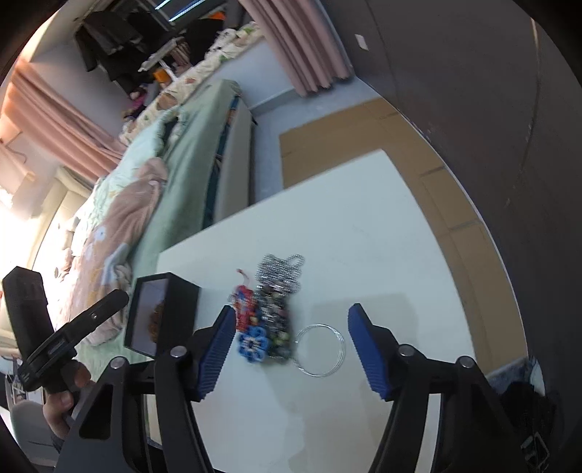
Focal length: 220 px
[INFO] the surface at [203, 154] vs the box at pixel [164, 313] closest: The box at pixel [164, 313].
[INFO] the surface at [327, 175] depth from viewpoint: 11.3 inches.
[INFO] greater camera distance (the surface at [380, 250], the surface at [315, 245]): The surface at [315, 245].
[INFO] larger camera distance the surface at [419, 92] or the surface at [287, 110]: The surface at [287, 110].
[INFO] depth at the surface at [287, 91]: 54.5 inches.
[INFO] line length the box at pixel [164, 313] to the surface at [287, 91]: 67.5 inches.
